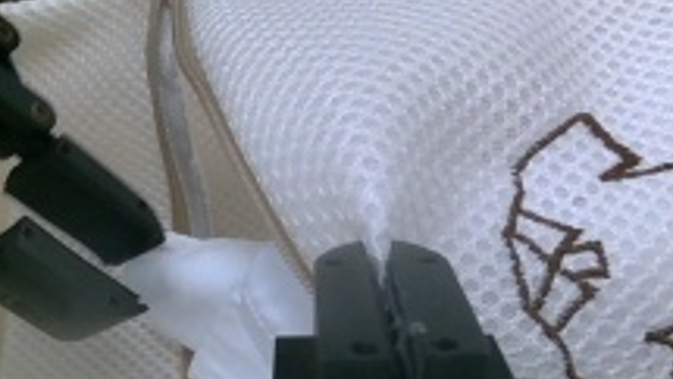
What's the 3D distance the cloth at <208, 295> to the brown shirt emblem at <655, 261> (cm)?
11.8 cm.

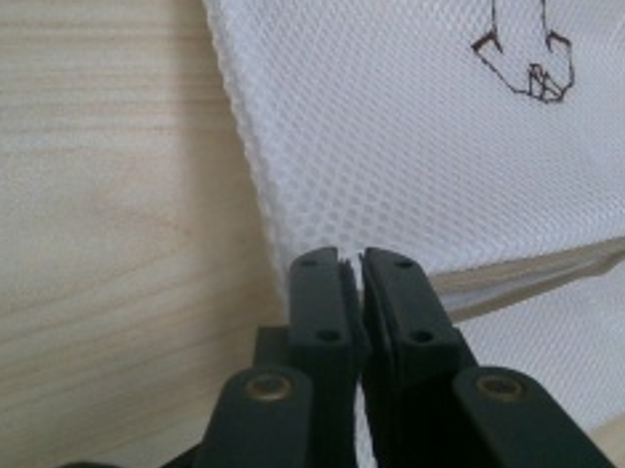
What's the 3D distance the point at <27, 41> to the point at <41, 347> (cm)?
7.3 cm.

